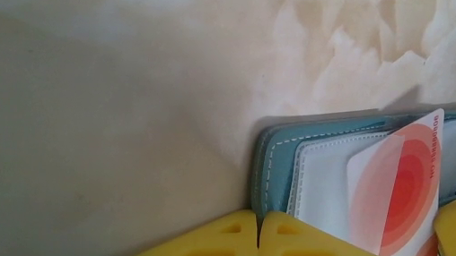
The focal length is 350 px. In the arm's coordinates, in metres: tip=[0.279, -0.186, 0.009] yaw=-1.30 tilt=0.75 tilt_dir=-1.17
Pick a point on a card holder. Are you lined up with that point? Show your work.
Card holder: at (275, 160)
Going straight down, the gripper lands at: (254, 226)
Offset right in the image ≈ 0.002 m
Offset up in the image ≈ 0.021 m
Image right, in the arm's axes = (cos(yaw), sin(yaw)) = (cos(-1.30), sin(-1.30)) = (0.267, -0.964)
Image up, in the arm's axes = (-sin(yaw), cos(yaw)) = (0.964, 0.267)
Move = offset right × image right + offset up × image up = 0.002 × (0.267, -0.964) + 0.021 × (0.964, 0.267) = (0.021, 0.004) m
Target = tip + move = (0.279, -0.186) + (0.021, 0.004) = (0.300, -0.182) m
Distance to move = √(0.021² + 0.004²) = 0.021 m
Lined up (within 0.02 m)? 0.021 ≥ 0.02, so no
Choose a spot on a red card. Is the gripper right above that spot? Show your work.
Red card: at (405, 183)
Going straight down, the gripper lands at: (254, 226)
Offset right in the image ≈ 0.061 m
Offset up in the image ≈ -0.008 m (measured in the arm's xy plane; from this camera angle, the point appears above the landing spot)
Image right, in the arm's axes = (cos(yaw), sin(yaw)) = (cos(-1.30), sin(-1.30)) = (0.267, -0.964)
Image up, in the arm's axes = (-sin(yaw), cos(yaw)) = (0.964, 0.267)
Move = offset right × image right + offset up × image up = 0.061 × (0.267, -0.964) + (-0.008) × (0.964, 0.267) = (0.009, -0.061) m
Target = tip + move = (0.279, -0.186) + (0.009, -0.061) = (0.288, -0.247) m
Distance to move = √(0.009² + (-0.061)²) = 0.062 m
Lined up (within 0.02 m)? 0.062 ≥ 0.02, so no
